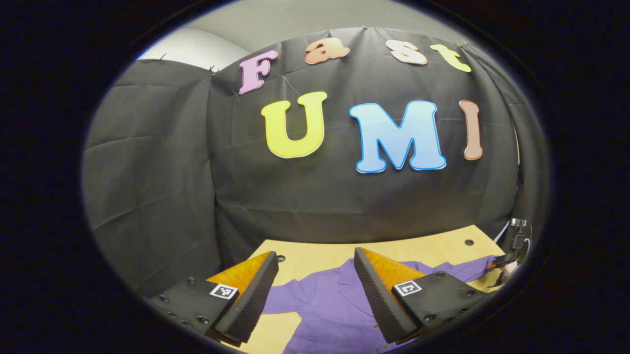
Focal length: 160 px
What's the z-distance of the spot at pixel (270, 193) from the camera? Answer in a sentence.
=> The estimated depth of the spot at pixel (270, 193) from the camera is 80.6 centimeters.
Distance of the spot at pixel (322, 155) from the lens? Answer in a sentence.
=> The image puts the spot at pixel (322, 155) at a depth of 69.6 centimeters.
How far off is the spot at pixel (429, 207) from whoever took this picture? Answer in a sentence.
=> The spot at pixel (429, 207) is at a depth of 58.4 centimeters.
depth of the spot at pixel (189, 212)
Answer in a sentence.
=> Relative to the camera, the spot at pixel (189, 212) sits at a depth of 76.4 centimeters.
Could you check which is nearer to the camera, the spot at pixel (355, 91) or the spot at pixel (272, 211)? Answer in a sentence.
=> Looking at the spot at pixel (355, 91) and the spot at pixel (272, 211), the camera sits closer to the spot at pixel (355, 91).
